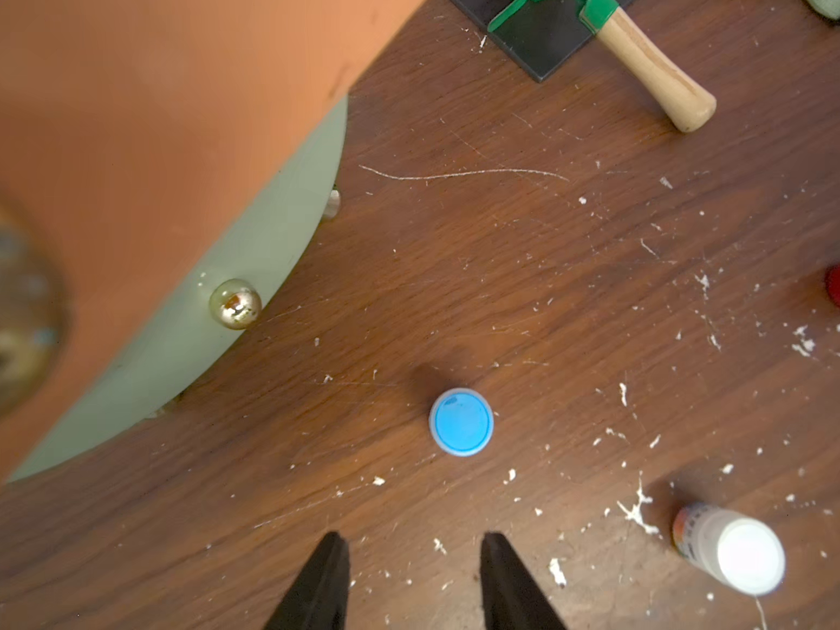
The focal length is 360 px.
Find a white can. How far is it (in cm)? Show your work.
Position in the image: (724, 543)
Opposite edges: (714, 577), (745, 516)
Span in pixels = √((745 - 714)² + (577 - 516)²) = 68 px
Real span ≈ 3.3 cm
Depth = focal length × real span / span in pixels = 360 × 3.3 / 68 = 17.5 cm
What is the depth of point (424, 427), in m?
0.225
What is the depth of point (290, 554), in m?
0.214
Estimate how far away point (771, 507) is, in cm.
21.7
